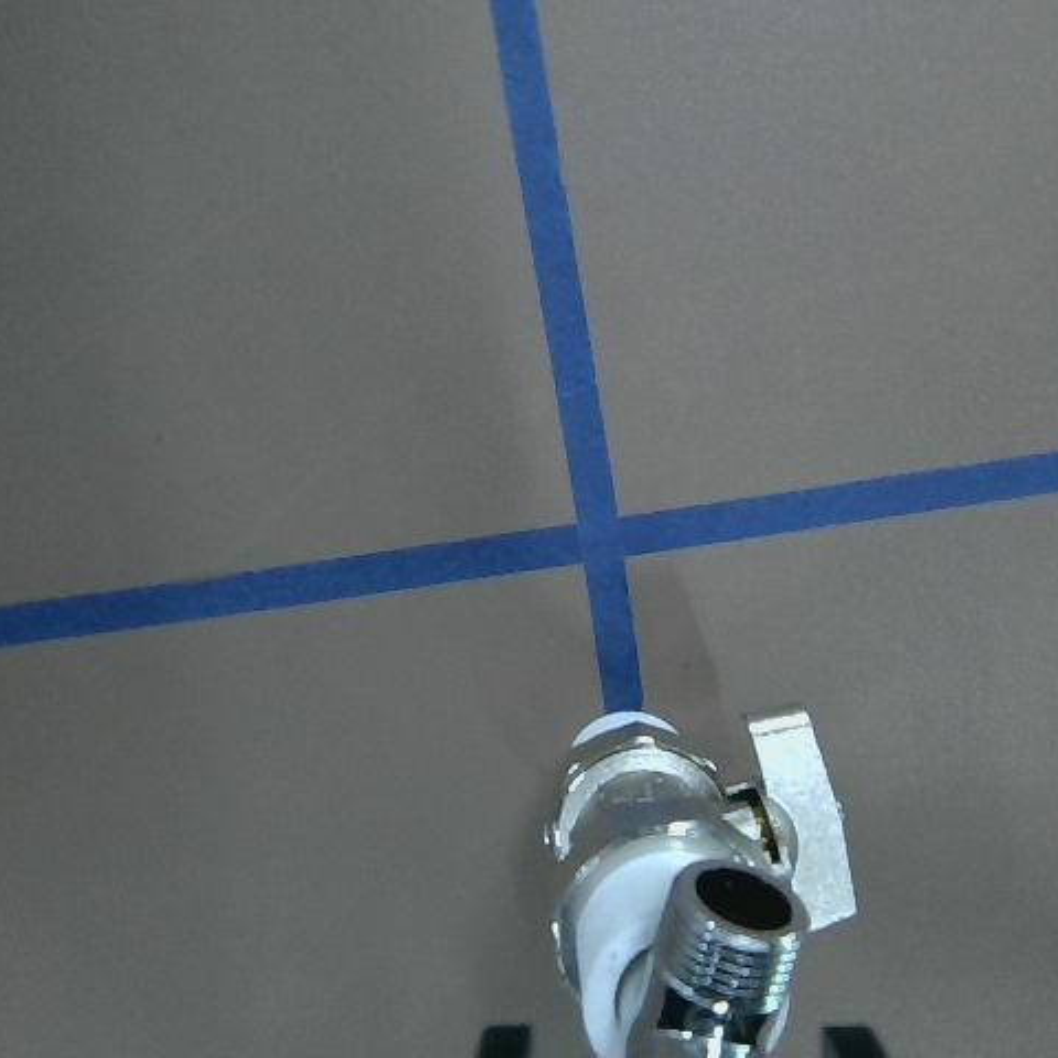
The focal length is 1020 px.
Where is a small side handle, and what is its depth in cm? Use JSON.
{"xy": [810, 805], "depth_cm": 22.9}
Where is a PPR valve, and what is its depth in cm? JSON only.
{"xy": [611, 882], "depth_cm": 18.1}
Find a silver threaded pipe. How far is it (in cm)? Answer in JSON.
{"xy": [732, 937], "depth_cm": 16.2}
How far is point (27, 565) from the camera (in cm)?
24.8
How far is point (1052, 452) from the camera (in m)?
0.253
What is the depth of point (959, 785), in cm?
26.4
